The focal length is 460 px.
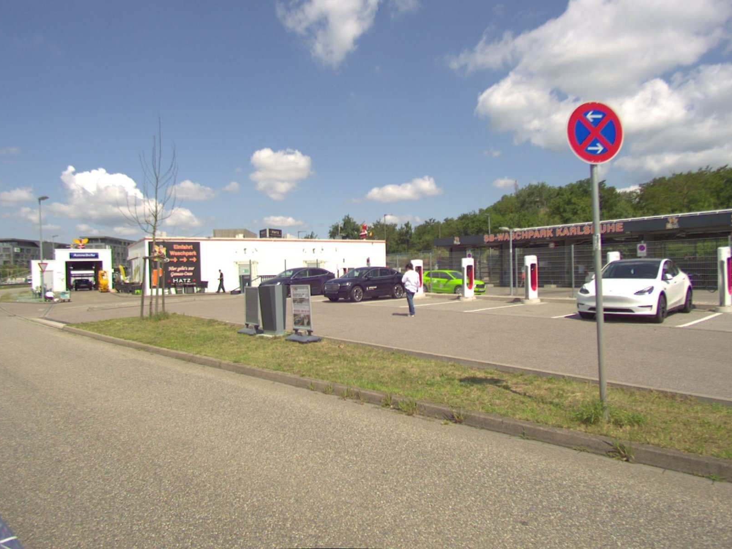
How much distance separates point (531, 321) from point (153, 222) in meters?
11.5

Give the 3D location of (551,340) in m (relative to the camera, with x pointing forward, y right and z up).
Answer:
(9.97, 3.90, -1.35)

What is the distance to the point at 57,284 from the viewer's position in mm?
46381

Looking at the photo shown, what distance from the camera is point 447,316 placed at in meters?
15.0

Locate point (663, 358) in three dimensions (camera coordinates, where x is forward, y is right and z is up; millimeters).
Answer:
(7944, 4893, -1359)

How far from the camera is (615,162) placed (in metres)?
4.55

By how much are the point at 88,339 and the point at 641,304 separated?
14.5 metres

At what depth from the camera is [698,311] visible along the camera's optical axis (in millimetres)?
14559

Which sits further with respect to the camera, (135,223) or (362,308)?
(362,308)

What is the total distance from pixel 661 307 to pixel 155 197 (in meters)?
14.3

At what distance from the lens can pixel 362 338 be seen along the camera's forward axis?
1026 cm

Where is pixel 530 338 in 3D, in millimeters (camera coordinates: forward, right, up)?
(10087, 3516, -1343)

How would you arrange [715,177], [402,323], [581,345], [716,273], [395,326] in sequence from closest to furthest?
[581,345] < [395,326] < [402,323] < [716,273] < [715,177]

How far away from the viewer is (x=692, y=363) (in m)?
7.51

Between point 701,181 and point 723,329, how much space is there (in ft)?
250

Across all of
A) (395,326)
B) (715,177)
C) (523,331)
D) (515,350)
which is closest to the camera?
(515,350)

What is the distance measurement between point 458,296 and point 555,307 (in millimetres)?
6433

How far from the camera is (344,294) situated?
20568 millimetres

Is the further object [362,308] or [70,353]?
[362,308]

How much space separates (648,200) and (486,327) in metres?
78.6

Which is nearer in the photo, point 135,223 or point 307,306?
point 307,306

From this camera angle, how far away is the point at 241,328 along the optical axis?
1252 centimetres

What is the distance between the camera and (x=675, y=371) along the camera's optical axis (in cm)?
694
